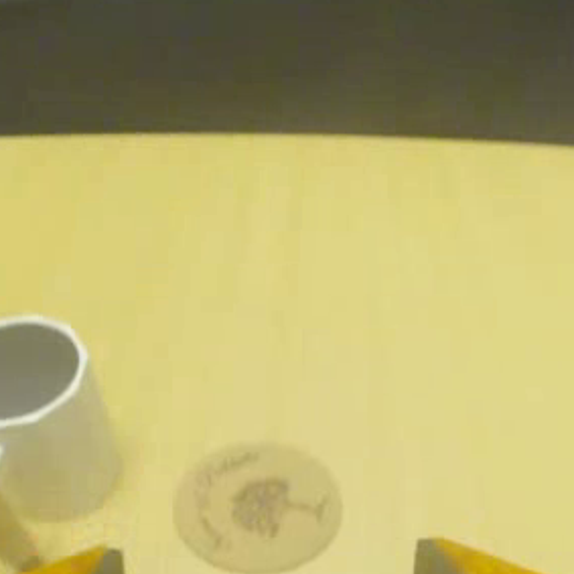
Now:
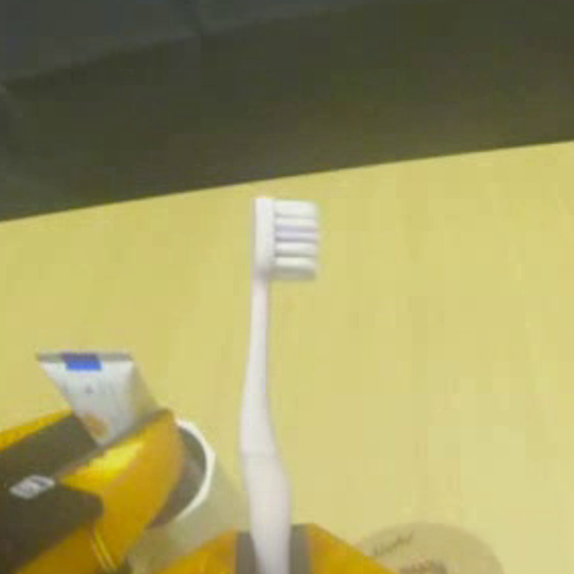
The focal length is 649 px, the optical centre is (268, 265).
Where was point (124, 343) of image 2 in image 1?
[11, 263]
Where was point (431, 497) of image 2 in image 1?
[276, 421]
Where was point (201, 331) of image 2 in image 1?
[82, 261]
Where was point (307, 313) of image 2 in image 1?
[184, 257]
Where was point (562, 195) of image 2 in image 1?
[436, 185]
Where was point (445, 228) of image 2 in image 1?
[322, 198]
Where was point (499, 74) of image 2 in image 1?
[400, 69]
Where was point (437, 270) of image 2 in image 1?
[308, 233]
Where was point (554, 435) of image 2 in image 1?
[395, 381]
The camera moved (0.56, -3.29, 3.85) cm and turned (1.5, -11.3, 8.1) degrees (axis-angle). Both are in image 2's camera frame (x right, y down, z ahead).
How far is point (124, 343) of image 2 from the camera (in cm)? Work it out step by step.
Match in image 1: (11, 263)
Lens distortion: too large to triangulate
Depth by eye: about 49.6 cm
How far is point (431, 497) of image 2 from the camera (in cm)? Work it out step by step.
Match in image 1: (276, 421)
Lens distortion: too large to triangulate
Depth by eye: about 30.7 cm
